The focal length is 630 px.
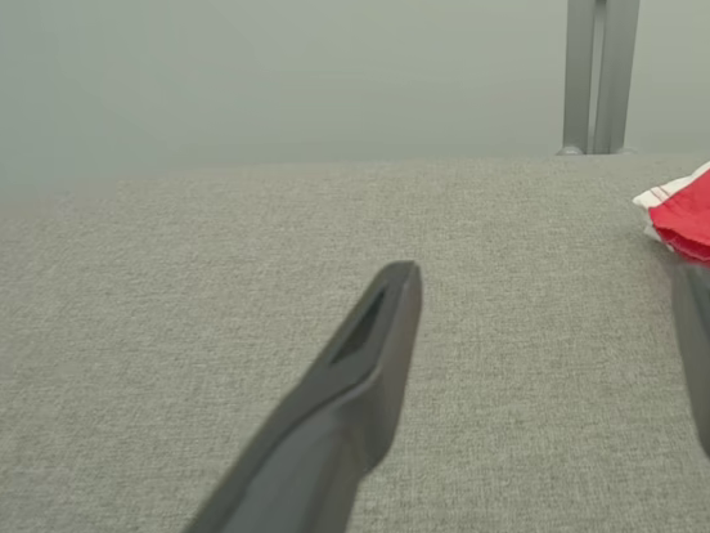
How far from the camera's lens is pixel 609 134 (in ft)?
2.40

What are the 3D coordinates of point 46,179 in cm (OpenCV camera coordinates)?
(-36.1, -10.6, 86.8)

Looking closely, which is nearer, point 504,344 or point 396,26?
point 504,344

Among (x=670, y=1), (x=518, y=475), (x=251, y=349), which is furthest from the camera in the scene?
(x=670, y=1)

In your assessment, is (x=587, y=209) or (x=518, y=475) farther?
(x=587, y=209)

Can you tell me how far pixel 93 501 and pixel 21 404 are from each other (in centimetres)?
7.1

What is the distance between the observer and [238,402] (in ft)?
0.89

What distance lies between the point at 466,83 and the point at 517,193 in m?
0.39

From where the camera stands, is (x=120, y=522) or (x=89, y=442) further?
(x=89, y=442)

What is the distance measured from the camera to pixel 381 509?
219 millimetres

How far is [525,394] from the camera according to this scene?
24.5 centimetres

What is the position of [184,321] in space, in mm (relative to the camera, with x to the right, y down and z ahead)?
(-76, 25, 323)

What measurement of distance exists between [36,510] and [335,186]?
0.25m

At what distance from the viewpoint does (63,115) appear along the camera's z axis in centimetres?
82.0

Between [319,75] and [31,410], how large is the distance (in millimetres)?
545

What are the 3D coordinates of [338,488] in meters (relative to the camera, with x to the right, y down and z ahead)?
(-0.002, 0.026, 0.077)

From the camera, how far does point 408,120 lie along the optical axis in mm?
767

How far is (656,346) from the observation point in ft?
0.82

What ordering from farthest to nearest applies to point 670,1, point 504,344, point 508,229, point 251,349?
point 670,1, point 508,229, point 251,349, point 504,344

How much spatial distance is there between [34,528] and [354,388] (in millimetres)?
205

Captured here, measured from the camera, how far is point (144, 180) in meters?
0.48

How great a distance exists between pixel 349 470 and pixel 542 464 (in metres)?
0.16

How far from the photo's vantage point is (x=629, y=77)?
0.69 m
